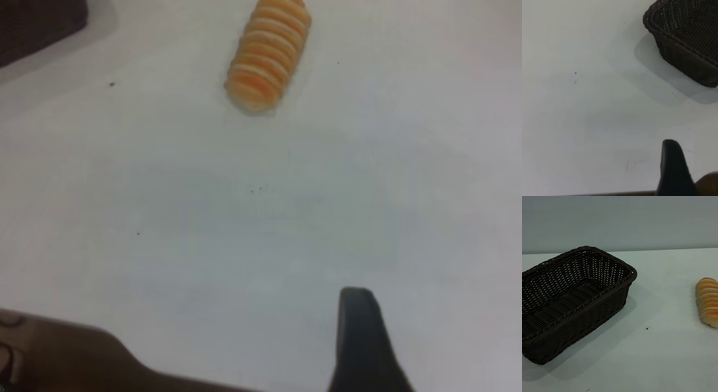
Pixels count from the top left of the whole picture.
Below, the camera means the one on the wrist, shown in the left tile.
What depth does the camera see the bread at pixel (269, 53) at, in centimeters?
About 49.4 centimeters.
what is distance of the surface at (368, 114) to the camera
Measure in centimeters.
About 51.6 centimeters.
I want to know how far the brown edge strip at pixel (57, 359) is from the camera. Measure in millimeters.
About 404 millimeters.
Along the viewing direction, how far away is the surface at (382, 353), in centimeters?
About 9.5 centimeters.
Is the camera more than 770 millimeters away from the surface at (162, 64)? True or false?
False.
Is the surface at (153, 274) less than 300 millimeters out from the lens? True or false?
False.
